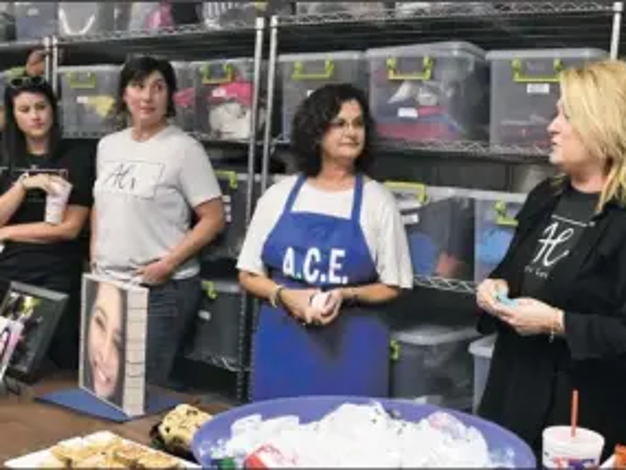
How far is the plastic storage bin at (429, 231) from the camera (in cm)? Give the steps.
Endpoints: (422, 184), (422, 276)
Actual span ≈ 30.2 cm
Span in the image = 276 - 184 = 92 px
Focal length ≈ 850 px
Distance from the camera = focal length * actual span / span in the image = 850 * 30.2 / 92 = 279.0 cm
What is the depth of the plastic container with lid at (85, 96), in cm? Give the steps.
Endpoints: (89, 65), (89, 138)
Actual span ≈ 31.0 cm
Span in the image = 138 - 65 = 73 px
Distance from the camera = focal length * actual span / span in the image = 850 * 31.0 / 73 = 361.0 cm
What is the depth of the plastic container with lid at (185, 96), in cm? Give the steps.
Endpoints: (182, 61), (186, 131)
Actual span ≈ 27.8 cm
Span in the image = sqrt((186 - 182)^2 + (131 - 61)^2) = 70 px
Distance from the camera = focal length * actual span / span in the image = 850 * 27.8 / 70 = 337.6 cm
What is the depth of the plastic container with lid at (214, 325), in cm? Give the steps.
Endpoints: (219, 280), (219, 368)
Actual span ≈ 34.3 cm
Span in the image = 368 - 280 = 88 px
Distance from the camera = focal length * actual span / span in the image = 850 * 34.3 / 88 = 331.3 cm
